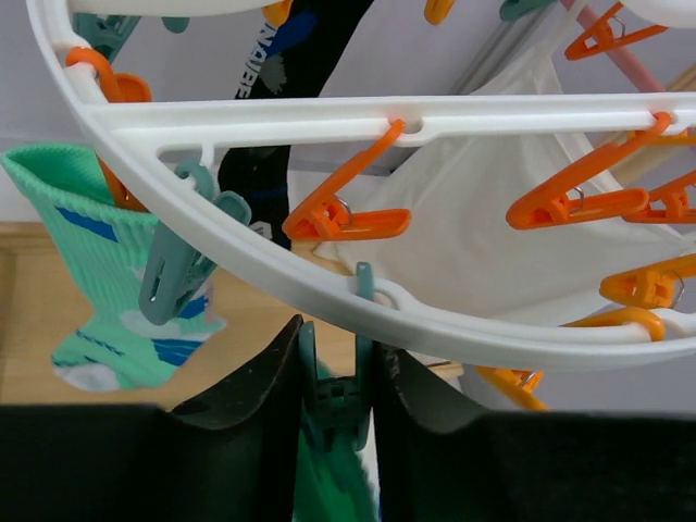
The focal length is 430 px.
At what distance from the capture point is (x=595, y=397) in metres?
0.50

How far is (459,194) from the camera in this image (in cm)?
46.9

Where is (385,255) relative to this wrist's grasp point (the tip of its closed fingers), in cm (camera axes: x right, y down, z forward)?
(5.5, -3.3, 43.8)

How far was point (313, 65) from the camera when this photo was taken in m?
0.35

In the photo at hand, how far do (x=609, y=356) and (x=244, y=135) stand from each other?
0.11 metres

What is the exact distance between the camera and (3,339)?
439 millimetres

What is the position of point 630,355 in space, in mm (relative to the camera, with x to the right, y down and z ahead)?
(68, 22, 102)

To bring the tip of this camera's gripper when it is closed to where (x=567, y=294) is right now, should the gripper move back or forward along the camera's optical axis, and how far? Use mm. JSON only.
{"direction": "forward", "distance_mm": 253}

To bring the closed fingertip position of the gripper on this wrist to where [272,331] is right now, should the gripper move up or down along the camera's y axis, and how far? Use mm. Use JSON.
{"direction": "down", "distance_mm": 67}

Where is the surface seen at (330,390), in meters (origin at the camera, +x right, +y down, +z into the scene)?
(-0.005, 0.035, 0.117)

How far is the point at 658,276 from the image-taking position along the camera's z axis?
0.580 feet

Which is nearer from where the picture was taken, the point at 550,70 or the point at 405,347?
the point at 405,347

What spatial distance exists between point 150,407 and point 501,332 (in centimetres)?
8.3

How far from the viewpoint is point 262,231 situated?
51.7 centimetres

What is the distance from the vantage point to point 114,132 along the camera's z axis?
10.3 centimetres

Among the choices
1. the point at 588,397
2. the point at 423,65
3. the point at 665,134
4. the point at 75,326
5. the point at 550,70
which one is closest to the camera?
the point at 665,134

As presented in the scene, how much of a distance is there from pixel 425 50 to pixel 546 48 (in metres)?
0.26

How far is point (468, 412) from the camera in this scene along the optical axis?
2.81 inches

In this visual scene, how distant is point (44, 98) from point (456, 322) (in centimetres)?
61.3

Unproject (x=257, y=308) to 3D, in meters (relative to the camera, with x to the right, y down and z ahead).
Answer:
(-0.120, 0.058, 0.565)

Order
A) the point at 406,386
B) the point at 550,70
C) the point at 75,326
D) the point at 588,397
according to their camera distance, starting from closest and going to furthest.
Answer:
the point at 406,386
the point at 550,70
the point at 75,326
the point at 588,397

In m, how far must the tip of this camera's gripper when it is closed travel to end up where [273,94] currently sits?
0.27

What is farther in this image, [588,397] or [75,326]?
[588,397]

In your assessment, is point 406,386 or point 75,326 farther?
point 75,326

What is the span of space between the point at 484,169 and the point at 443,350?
374 millimetres

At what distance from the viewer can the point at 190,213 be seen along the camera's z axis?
0.309 ft

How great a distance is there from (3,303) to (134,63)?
12.18 inches
